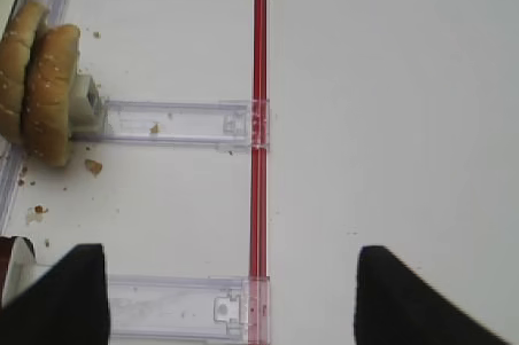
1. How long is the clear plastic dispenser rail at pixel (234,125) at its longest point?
11.8 cm.
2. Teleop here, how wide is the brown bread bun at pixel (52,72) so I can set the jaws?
2.4 cm.
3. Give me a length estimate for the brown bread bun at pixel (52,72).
8.1 cm.
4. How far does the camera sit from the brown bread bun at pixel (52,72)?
32.0 cm.
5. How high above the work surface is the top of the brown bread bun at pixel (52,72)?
7.9 cm.
